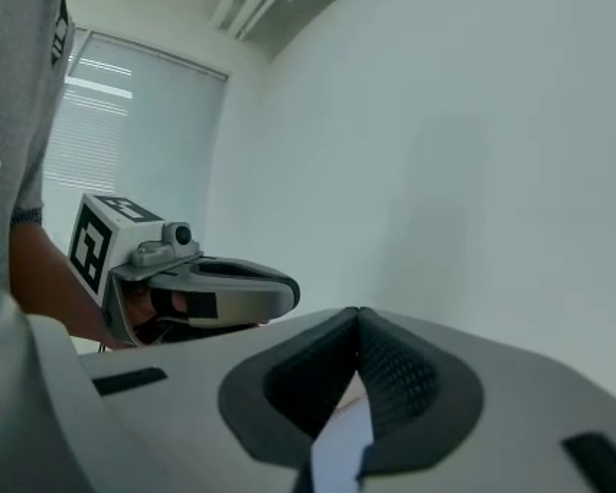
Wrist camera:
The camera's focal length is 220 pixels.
Q: what is distance between pixel (411, 3) and pixel (359, 237)
Use cm.
A: approximately 89.7 cm
Q: Depth reading at pixel (355, 208), in cm?
A: approximately 66.8 cm
Q: how much deeper in the frame is pixel (192, 116) than pixel (411, 3)
Use cm.
A: approximately 76.6 cm
Q: Need depth of pixel (209, 252) from the camera. Use cm.
A: approximately 135.4 cm
Q: Estimate depth: pixel (359, 237). Use cm.
A: approximately 65.7 cm
Q: Estimate how far from the lens pixel (484, 152) is. Use cm.
A: approximately 35.9 cm
Q: Distance from camera to pixel (404, 208): does it exceed 35 cm?
A: yes
